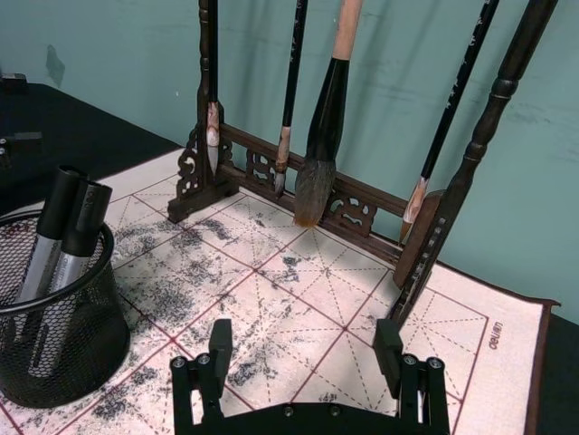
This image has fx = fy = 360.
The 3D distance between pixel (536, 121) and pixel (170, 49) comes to 45 cm.
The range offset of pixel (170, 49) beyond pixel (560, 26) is 23 cm.
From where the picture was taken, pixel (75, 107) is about 63 cm away.
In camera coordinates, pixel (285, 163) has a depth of 32 cm.
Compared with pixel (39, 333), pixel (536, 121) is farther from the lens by 11 cm.
